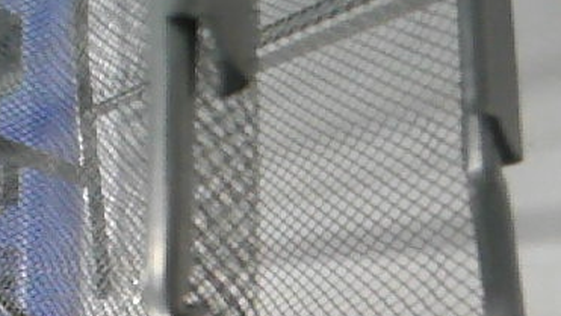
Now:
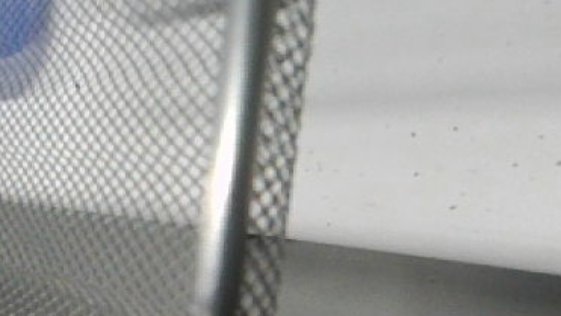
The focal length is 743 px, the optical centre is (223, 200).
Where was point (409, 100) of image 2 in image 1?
out of view
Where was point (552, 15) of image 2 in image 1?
out of view
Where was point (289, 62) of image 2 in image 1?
out of view
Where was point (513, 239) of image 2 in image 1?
out of view
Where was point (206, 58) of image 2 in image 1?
out of view
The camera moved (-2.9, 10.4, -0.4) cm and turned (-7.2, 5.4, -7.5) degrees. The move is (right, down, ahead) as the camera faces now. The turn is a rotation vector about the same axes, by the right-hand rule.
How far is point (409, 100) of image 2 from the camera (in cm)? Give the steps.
Match in image 1: out of view, so can't triangulate
Depth by eye ≈ 22.9 cm
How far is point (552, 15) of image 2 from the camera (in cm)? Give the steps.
Match in image 1: out of view, so can't triangulate
Depth by eye ≈ 19.8 cm
